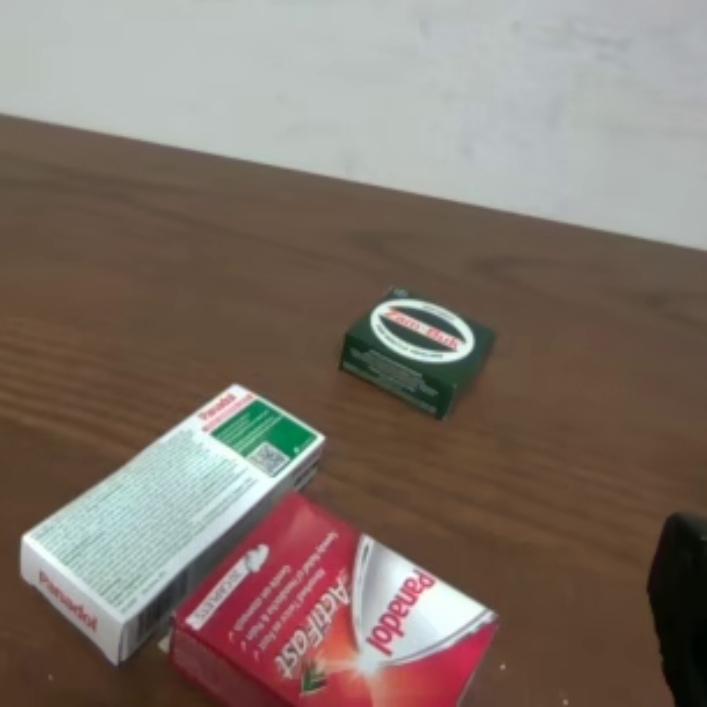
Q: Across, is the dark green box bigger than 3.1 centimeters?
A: Yep
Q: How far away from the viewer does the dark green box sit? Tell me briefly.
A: The distance from the camera to the dark green box is 38.5 centimeters.
